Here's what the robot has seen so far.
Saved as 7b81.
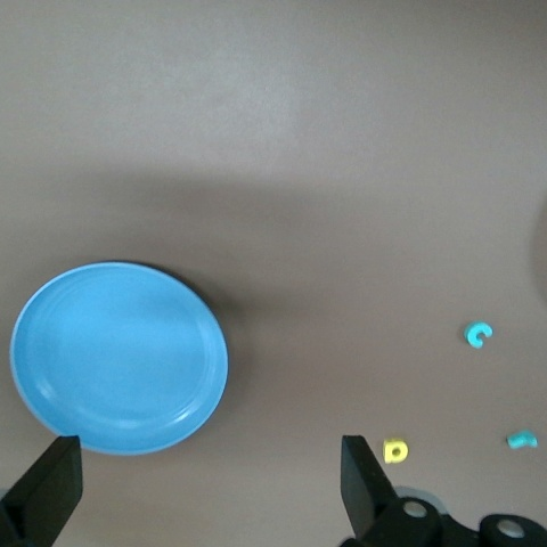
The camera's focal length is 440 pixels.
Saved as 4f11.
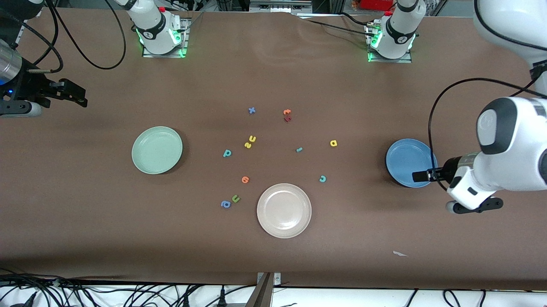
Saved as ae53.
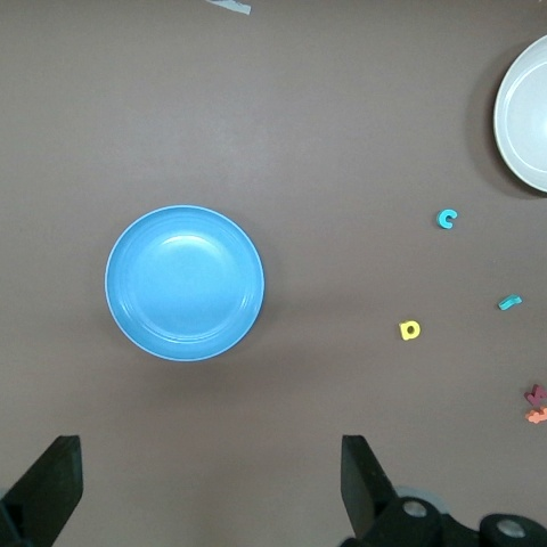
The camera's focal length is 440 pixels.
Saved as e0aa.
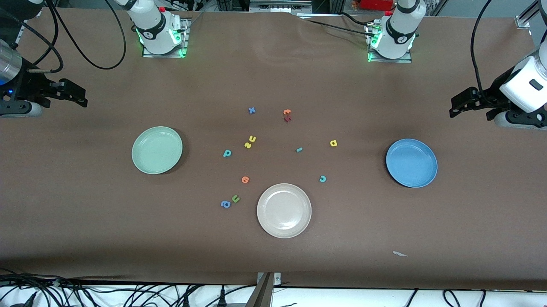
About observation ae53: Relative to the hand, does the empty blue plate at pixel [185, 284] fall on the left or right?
left

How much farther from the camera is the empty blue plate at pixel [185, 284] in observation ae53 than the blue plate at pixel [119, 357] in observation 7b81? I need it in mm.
145

